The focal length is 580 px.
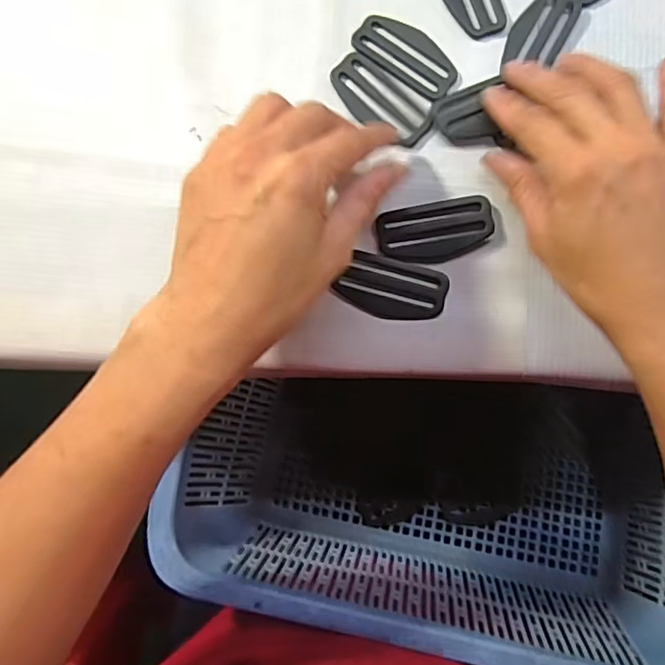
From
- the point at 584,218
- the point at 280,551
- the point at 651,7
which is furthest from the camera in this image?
the point at 280,551

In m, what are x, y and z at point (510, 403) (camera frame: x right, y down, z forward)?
(0.144, 0.055, 0.463)

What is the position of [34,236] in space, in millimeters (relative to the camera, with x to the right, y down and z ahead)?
(-154, -52, 317)

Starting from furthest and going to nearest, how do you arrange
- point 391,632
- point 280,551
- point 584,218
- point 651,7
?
point 280,551 → point 391,632 → point 651,7 → point 584,218

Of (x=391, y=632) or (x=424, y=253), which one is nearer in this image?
(x=424, y=253)

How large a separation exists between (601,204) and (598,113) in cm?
4.7

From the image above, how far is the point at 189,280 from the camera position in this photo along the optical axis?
23.2cm

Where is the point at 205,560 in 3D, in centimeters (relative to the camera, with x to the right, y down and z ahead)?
(-7.5, 13.7, 38.8)

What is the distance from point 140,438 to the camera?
0.769 ft

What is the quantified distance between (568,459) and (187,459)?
283mm

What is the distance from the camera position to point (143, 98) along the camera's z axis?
0.31 metres

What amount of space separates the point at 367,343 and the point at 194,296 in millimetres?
102

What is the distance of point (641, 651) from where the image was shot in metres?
0.36

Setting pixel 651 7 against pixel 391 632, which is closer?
pixel 651 7

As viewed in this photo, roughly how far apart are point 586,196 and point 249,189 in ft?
0.44

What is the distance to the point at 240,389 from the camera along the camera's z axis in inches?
17.17

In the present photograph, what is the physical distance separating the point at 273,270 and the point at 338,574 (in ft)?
0.85

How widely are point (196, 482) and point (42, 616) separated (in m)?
0.15

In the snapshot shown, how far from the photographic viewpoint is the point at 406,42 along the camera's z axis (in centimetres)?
29.6

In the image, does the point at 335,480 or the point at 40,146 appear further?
the point at 335,480

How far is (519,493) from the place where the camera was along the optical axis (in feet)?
1.50

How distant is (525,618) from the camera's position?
1.263 ft

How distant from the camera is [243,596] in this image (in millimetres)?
366
